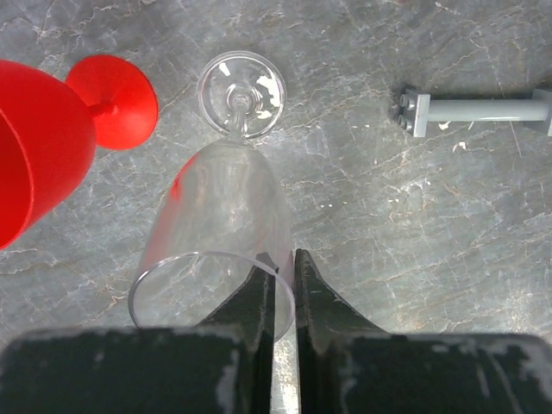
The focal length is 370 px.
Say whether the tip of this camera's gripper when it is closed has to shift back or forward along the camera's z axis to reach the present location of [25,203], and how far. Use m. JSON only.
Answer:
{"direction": "forward", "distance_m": 0.048}

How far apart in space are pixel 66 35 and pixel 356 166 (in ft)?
0.81

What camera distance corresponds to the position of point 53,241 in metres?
0.36

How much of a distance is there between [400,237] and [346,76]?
0.16 meters

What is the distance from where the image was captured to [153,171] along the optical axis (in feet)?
1.08

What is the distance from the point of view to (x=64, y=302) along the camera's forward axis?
15.48 inches

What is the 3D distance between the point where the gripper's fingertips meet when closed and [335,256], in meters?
0.22

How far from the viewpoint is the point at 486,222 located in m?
0.34

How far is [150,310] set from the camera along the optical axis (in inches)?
4.83

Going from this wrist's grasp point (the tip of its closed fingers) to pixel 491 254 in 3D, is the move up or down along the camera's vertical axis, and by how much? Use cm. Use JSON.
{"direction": "down", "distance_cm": 2.8}

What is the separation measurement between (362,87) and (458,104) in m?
0.07

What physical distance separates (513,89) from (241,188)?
0.27 meters

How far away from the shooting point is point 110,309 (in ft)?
1.30

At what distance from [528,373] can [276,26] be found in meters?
0.29

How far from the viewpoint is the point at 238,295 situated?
0.309 ft

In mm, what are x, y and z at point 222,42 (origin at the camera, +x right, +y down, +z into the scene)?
(-41, -125, 285)

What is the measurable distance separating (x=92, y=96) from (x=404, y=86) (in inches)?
9.75

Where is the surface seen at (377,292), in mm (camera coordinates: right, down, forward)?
(104, 88, 377)

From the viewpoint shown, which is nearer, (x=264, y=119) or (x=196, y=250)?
(x=196, y=250)

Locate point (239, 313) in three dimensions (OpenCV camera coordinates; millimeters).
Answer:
(-8, 24, 83)

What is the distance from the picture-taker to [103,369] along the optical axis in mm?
32

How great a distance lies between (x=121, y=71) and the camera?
0.29 m

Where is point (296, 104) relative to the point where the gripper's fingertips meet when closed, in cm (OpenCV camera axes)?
(1.1, -10.2, 15.3)

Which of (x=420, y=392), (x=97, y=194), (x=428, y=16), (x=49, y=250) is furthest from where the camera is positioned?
(x=49, y=250)

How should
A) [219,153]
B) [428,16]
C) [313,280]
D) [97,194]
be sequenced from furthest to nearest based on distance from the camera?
[97,194]
[428,16]
[219,153]
[313,280]

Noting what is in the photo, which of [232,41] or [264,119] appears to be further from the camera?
[264,119]

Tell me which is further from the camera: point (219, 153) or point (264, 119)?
point (264, 119)
